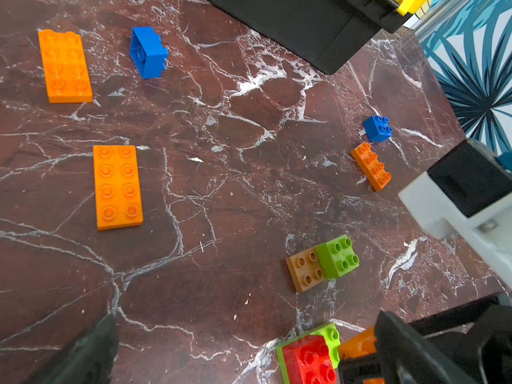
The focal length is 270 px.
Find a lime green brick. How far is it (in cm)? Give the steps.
Position in the image: (337, 257)
Edges: (320, 264), (353, 251)
Span in the image = sqrt((353 - 320)^2 + (264 - 251)^2) = 35 px
Actual span: about 3.6 cm
Depth = focal length * actual span / span in the image = 270 * 3.6 / 35 = 27.8 cm
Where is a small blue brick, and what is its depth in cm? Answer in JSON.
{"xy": [148, 55], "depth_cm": 24.9}
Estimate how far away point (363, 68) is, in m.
0.50
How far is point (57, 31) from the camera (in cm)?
25.0
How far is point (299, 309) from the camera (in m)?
0.25
